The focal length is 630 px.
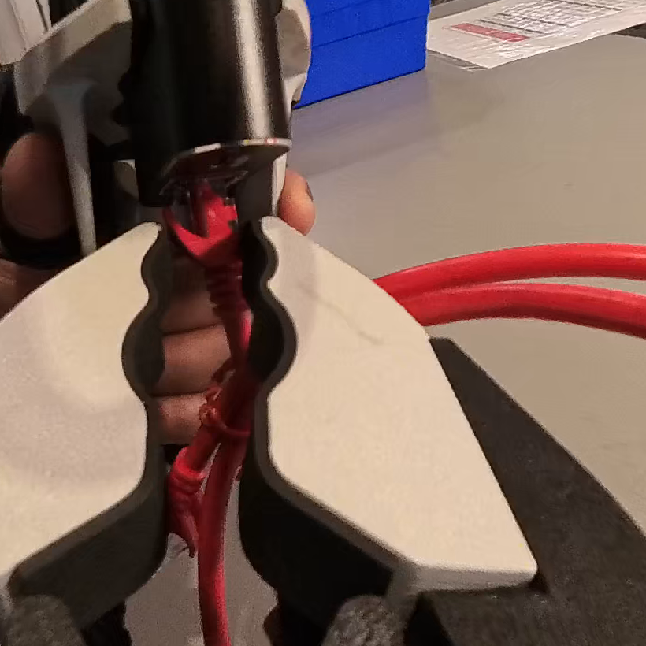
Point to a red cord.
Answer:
(209, 220)

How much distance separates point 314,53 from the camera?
55.8cm

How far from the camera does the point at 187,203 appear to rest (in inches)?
4.93

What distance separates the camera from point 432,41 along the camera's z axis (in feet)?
2.300

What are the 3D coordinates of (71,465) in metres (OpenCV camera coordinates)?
(-0.030, 0.017, 0.072)

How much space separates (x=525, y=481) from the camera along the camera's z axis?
8.0 centimetres

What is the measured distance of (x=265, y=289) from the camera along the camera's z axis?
4.13 inches

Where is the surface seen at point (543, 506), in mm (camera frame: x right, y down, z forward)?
(23, 20, 78)

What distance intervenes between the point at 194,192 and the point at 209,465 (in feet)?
0.187

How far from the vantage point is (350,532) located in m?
0.071

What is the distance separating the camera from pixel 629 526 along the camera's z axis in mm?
77

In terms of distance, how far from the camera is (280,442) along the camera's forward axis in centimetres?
7.9
